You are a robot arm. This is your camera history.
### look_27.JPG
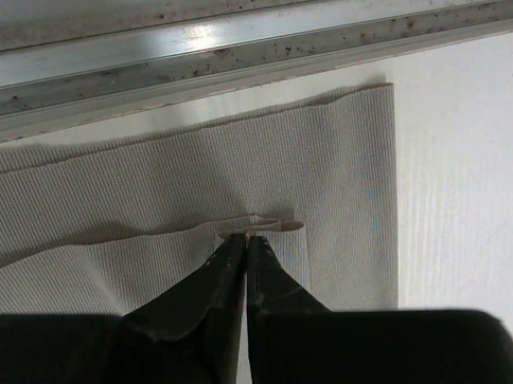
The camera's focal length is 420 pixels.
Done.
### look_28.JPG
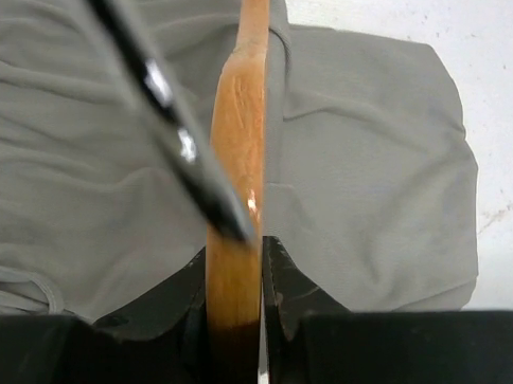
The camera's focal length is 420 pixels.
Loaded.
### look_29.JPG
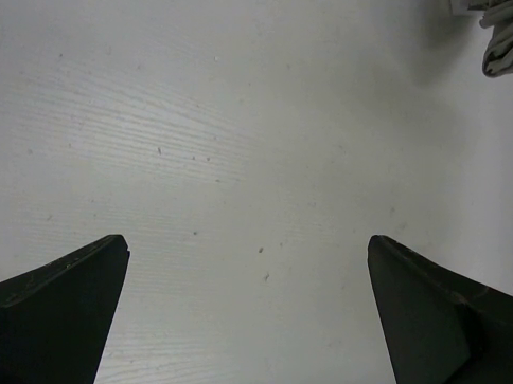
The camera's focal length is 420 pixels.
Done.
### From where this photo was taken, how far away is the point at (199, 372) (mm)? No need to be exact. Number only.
346

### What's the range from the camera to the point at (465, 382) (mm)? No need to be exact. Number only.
77

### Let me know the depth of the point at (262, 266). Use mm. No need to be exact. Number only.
381

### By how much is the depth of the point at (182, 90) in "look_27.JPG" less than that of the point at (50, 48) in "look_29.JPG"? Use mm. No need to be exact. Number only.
130

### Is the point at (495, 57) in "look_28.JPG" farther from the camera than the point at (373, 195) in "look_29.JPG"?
No

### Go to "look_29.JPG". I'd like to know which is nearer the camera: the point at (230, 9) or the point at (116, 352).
point at (116, 352)

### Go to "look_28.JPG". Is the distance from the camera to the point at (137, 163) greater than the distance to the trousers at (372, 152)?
No

